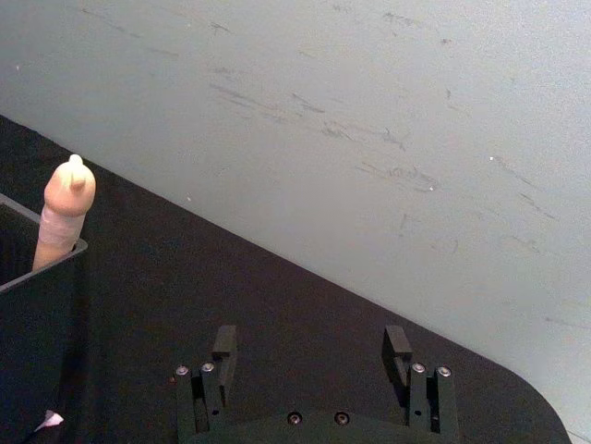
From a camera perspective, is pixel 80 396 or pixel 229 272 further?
pixel 229 272

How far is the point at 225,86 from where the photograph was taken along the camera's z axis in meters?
0.407

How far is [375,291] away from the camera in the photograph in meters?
0.436

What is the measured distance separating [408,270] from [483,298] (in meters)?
0.085

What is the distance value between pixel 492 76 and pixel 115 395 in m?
0.399

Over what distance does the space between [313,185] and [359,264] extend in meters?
0.108

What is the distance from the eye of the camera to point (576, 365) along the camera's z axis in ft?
1.296

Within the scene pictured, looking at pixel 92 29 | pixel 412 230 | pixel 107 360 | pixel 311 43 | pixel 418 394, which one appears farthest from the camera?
pixel 92 29

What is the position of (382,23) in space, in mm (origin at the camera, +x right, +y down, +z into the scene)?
(84, -188, 341)

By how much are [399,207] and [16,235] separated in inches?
13.12

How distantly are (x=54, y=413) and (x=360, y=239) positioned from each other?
1.032 feet

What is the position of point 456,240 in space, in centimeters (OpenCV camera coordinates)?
(17.5, 2.0, 38.8)

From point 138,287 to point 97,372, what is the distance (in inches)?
3.58

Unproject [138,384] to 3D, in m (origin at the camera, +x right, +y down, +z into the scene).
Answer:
(-0.108, 0.114, 0.253)

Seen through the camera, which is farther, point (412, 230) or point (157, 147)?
point (157, 147)

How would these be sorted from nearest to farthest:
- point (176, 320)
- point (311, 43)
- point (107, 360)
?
point (107, 360)
point (176, 320)
point (311, 43)

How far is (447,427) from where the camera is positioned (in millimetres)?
114

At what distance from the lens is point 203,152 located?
442 millimetres

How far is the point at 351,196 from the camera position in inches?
15.99

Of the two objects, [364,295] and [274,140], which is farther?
[364,295]

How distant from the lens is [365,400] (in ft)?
1.018

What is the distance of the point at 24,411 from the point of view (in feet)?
0.610

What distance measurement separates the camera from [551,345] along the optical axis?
1.298ft
